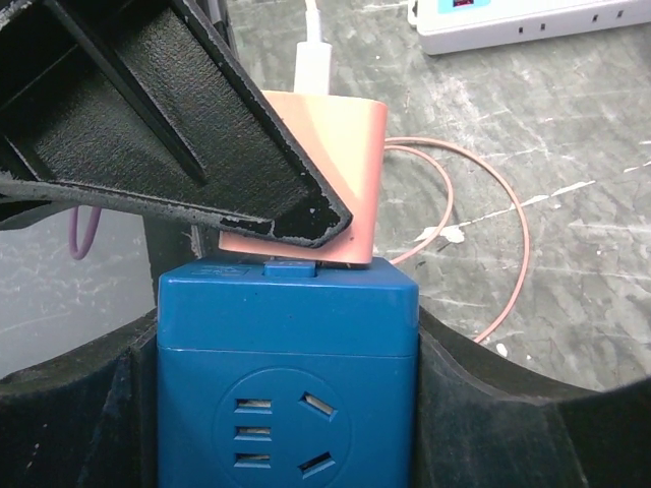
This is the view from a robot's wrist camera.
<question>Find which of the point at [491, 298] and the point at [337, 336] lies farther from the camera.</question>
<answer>the point at [491, 298]</answer>
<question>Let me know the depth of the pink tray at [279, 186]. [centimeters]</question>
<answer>not in view</answer>
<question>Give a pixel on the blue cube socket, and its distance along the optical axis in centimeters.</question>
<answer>[285, 367], 9.4 centimetres</answer>
